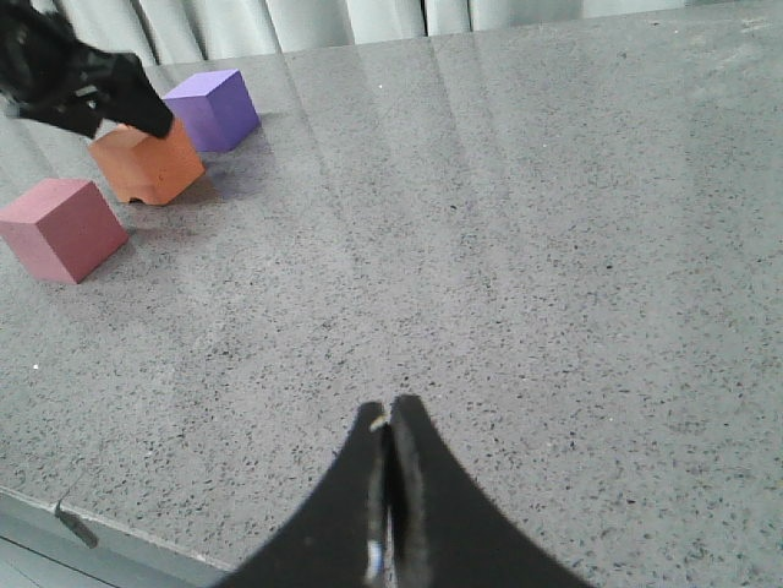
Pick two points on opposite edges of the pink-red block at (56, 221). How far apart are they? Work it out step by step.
Actual size: about 7.7 cm
Endpoints: (33, 188), (90, 271)
Apparent size = sqrt((90 - 33)^2 + (271 - 188)^2) = 101 px
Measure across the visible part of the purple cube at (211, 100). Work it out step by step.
Actual size: about 7.7 cm
Endpoints: (195, 75), (239, 143)
Apparent size = sqrt((239 - 195)^2 + (143 - 75)^2) = 81 px
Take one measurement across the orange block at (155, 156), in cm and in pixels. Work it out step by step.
Actual size: about 8.0 cm
Endpoints: (110, 184), (188, 137)
Apparent size = sqrt((188 - 110)^2 + (184 - 137)^2) = 91 px
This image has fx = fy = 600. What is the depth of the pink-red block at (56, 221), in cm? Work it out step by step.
Depth = focal length * actual size / apparent size = 600 * 7.7 / 101 = 45.7 cm
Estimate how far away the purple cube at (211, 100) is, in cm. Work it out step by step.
Depth = focal length * actual size / apparent size = 600 * 7.7 / 81 = 57.0 cm
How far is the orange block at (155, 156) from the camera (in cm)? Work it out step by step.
Depth = focal length * actual size / apparent size = 600 * 8.0 / 91 = 52.7 cm
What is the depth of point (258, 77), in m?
0.748
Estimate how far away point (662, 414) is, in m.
0.265
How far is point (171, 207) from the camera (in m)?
0.533
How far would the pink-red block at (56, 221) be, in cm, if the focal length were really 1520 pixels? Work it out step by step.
Depth = focal length * actual size / apparent size = 1520 * 7.7 / 101 = 115.9 cm
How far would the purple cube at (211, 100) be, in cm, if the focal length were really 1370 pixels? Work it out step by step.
Depth = focal length * actual size / apparent size = 1370 * 7.7 / 81 = 130.2 cm
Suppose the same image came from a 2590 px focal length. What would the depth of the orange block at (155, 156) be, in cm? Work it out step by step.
Depth = focal length * actual size / apparent size = 2590 * 8.0 / 91 = 227.7 cm
